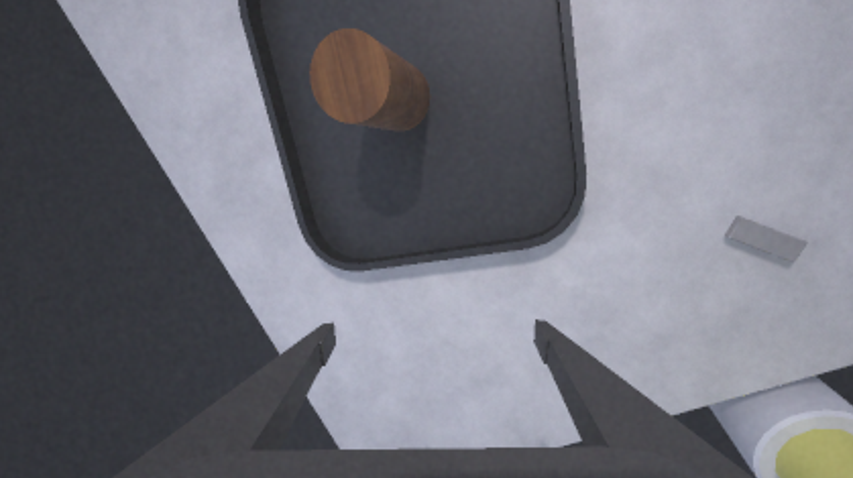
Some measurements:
The vertical component of the tray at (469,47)'s offset from the gripper axis, in the wrist image, is 13.4 cm up.
Moving straight along its axis, the tool tip reaches the level of the block after 13.4 cm.
Compared with the fingertips, the block sits off to the side by 22.9 cm right.
Straight-line range from the fingertips to the cylinder: 15.8 cm.
From the hand's current position, the tray is to the right.
To be level with the tray, the gripper must still advance 19.2 cm.
